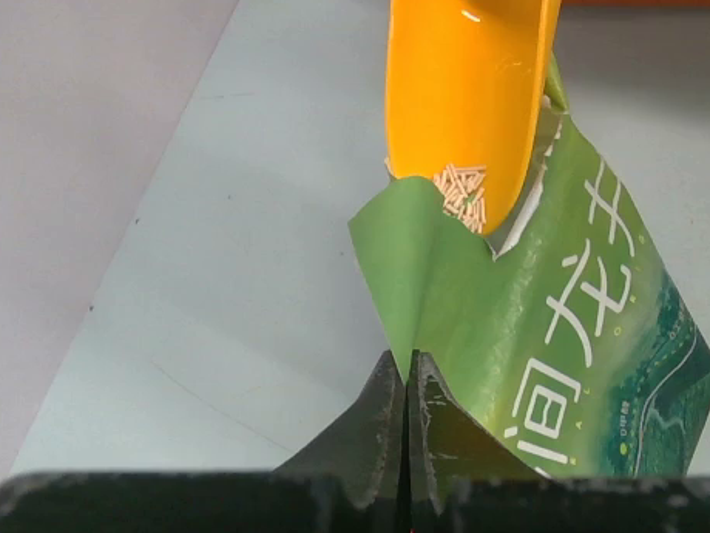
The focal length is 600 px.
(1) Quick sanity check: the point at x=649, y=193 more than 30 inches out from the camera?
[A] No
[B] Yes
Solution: [A] No
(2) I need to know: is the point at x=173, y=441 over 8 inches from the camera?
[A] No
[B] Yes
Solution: [B] Yes
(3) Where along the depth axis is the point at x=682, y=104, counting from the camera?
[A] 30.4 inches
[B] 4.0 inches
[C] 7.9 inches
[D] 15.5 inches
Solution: [D] 15.5 inches
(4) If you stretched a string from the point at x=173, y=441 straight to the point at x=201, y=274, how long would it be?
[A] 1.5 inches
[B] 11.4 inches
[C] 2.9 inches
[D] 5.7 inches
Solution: [D] 5.7 inches
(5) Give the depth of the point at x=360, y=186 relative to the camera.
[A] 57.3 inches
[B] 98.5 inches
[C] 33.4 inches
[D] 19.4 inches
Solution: [D] 19.4 inches
